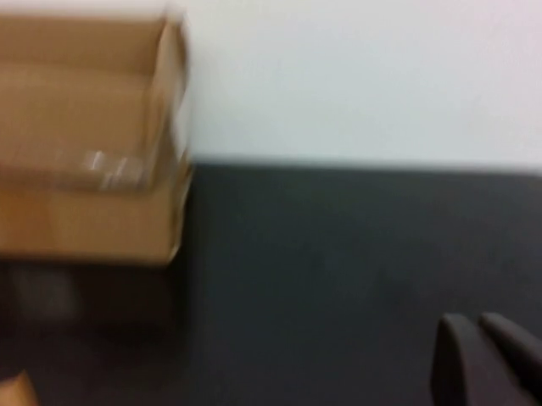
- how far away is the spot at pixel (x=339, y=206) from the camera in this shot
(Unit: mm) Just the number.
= 539
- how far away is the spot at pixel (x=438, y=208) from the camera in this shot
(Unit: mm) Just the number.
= 550
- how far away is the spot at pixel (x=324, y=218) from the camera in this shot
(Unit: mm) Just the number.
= 520
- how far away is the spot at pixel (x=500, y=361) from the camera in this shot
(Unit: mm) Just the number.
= 93
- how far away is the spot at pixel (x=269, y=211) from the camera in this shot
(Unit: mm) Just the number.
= 522
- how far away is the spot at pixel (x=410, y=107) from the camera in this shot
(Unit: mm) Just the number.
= 617
